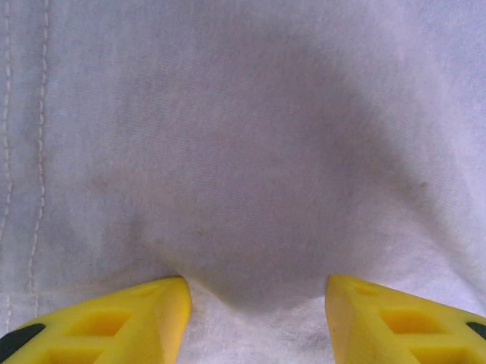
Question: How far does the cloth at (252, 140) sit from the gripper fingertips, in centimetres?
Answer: around 4.6 cm

